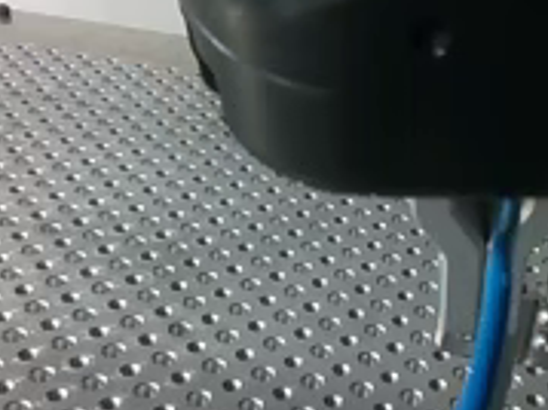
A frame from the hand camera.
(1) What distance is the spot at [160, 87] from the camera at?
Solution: 0.618 m
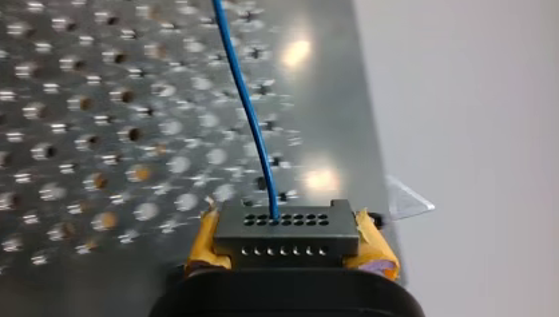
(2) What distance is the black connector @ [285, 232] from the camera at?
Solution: 0.112 m
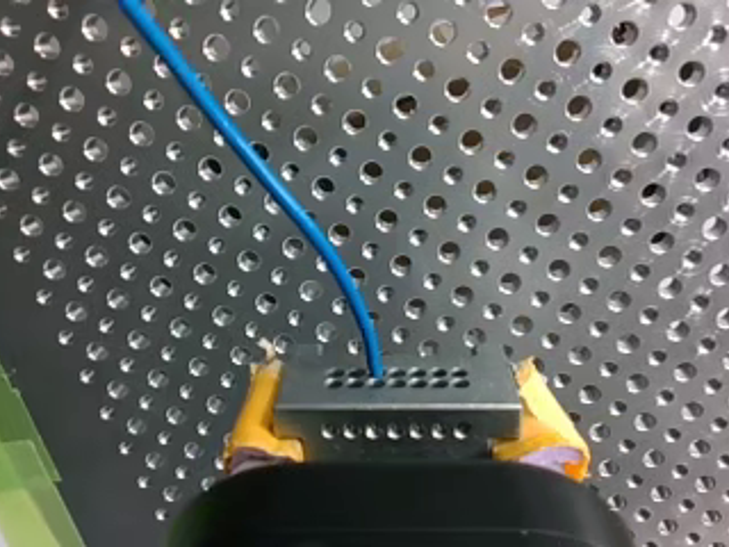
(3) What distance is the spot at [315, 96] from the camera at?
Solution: 0.258 m
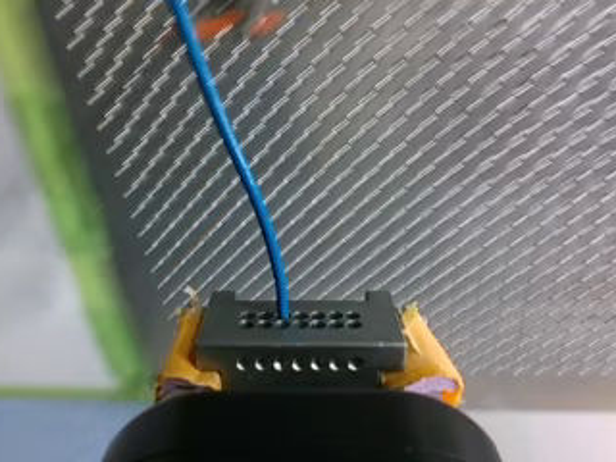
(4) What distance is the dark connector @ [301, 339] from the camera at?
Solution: 0.112 m
